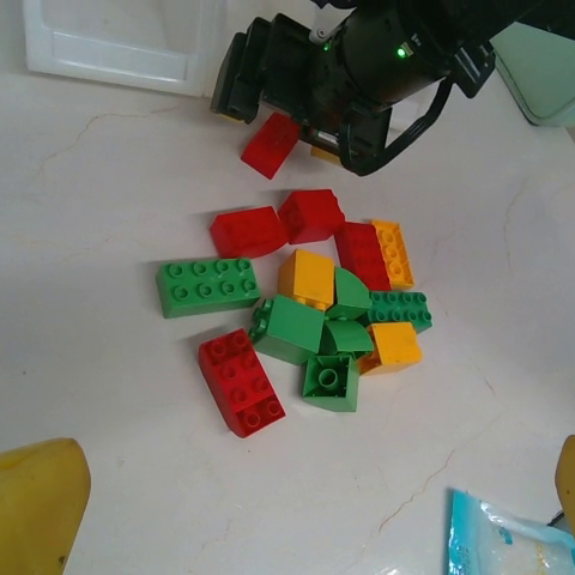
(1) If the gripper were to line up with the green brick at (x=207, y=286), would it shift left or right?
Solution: Left.
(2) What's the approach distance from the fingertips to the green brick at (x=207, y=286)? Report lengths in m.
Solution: Looks like 0.206 m.
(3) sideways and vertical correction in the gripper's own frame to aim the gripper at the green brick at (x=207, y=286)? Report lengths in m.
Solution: Aligning the claw with the green brick at (x=207, y=286) in gripper coordinates takes 0.071 m to the left and 0.060 m down.
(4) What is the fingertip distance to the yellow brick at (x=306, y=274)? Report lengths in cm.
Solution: Distance is 24.6 cm.
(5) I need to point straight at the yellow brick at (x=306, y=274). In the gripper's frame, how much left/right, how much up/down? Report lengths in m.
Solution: It's 0.008 m to the left and 0.065 m down.
